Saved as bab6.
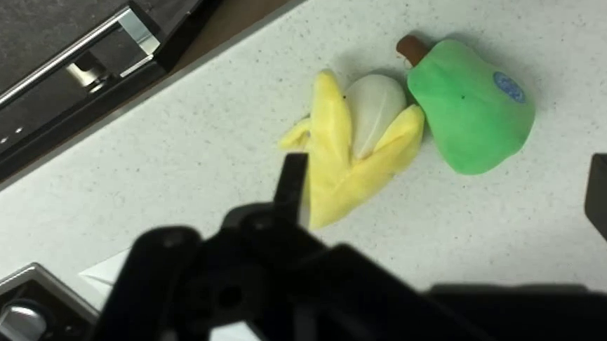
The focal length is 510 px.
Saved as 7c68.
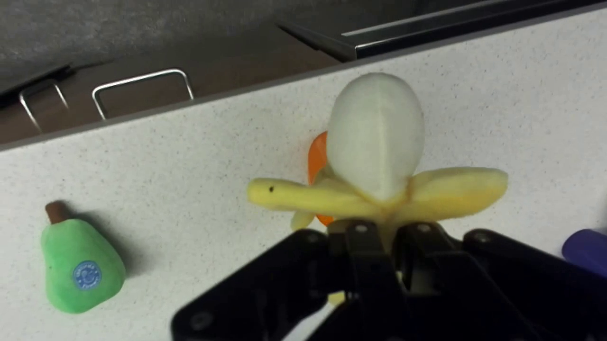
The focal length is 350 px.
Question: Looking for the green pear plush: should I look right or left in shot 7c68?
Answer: left

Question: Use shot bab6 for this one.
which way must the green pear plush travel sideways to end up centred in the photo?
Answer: left

